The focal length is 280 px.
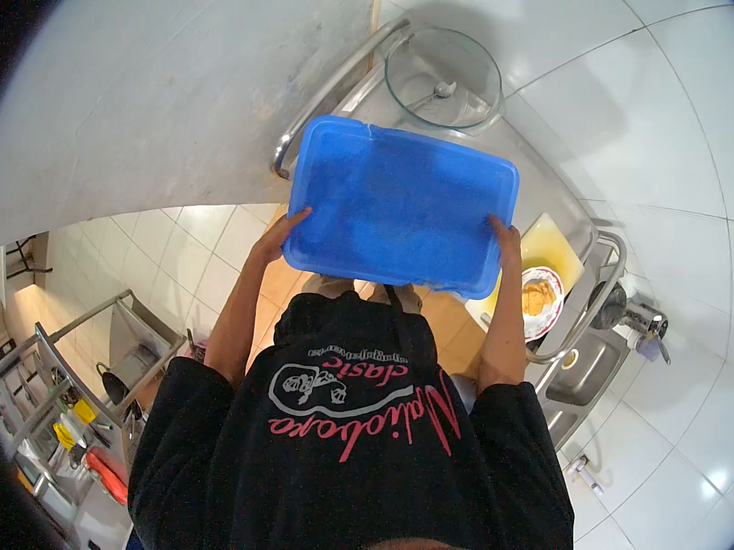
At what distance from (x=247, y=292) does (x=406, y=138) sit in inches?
16.76

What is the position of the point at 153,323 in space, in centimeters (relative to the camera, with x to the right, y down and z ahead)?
(-126.6, 27.7, 128.4)

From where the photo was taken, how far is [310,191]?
1.799ft

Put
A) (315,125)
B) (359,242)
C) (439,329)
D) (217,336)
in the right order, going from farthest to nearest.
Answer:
(439,329), (359,242), (315,125), (217,336)

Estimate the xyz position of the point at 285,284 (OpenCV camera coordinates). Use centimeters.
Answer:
(-40.2, 4.5, 134.9)

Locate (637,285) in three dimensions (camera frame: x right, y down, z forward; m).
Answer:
(1.060, 0.042, 0.728)

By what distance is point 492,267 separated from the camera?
0.589 meters

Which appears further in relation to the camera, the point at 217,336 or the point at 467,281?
the point at 467,281

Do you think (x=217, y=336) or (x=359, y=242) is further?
(x=359, y=242)

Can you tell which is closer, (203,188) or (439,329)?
(203,188)

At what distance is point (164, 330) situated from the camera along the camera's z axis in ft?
4.305

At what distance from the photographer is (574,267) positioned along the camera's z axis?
2.084 ft

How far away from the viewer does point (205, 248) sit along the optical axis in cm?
128.9

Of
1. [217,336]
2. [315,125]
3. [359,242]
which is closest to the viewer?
[217,336]

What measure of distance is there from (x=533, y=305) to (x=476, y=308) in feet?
0.496

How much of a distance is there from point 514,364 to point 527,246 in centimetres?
38.4

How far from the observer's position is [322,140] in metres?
0.514

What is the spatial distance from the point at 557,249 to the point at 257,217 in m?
1.229

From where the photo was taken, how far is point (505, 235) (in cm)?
50.7

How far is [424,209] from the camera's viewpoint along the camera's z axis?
22.57 inches

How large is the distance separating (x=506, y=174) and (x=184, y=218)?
1.453 meters

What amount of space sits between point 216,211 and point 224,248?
19.3cm

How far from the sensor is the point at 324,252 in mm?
588
